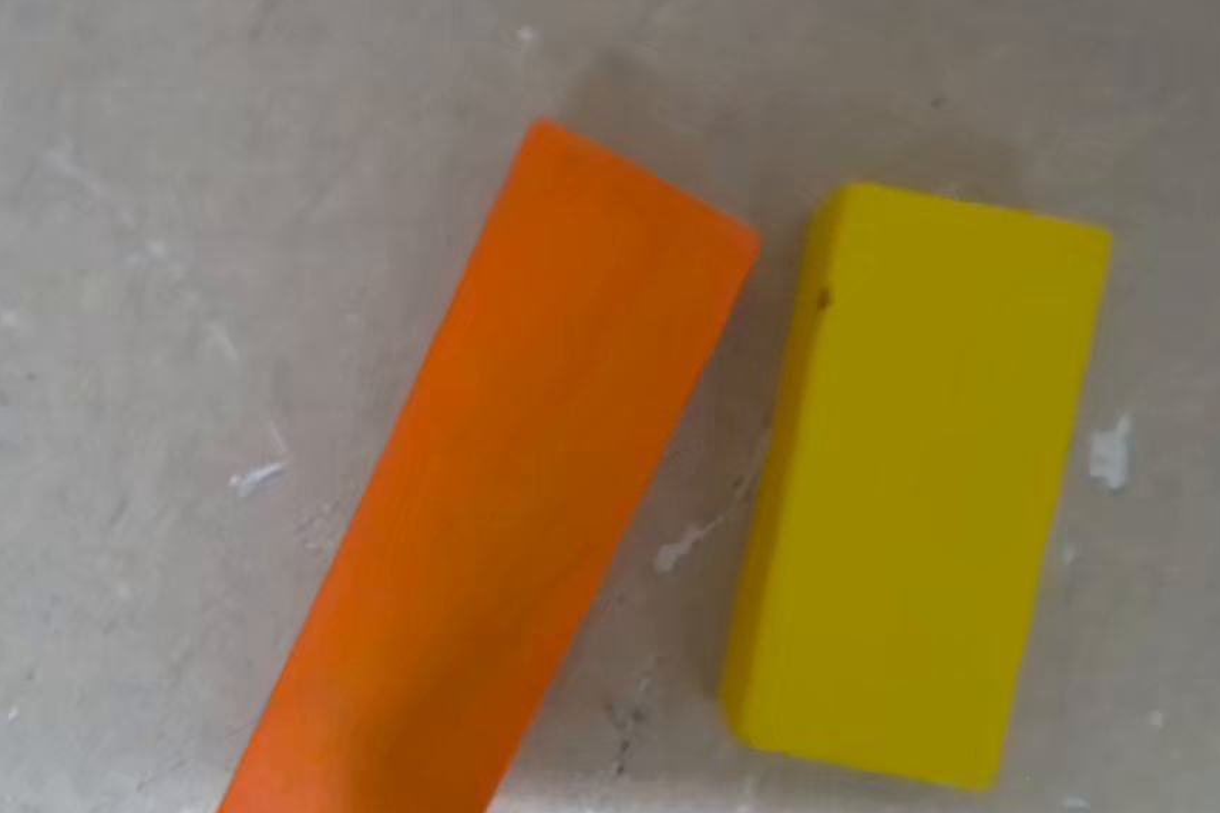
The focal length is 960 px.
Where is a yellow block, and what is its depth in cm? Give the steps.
Position in the image: (916, 486)
Edges: (767, 455), (1055, 514)
Apparent size = sqrt((1055 - 767)**2 + (514 - 455)**2) = 294 px
True size ~ 3.2 cm
Depth = focal length * true size / apparent size = 960 * 3.2 / 294 = 10.4 cm
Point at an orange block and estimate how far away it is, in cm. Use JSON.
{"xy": [484, 537], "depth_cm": 11.1}
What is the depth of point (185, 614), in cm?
12.7
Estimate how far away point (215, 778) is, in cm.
12.9
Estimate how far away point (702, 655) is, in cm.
12.5
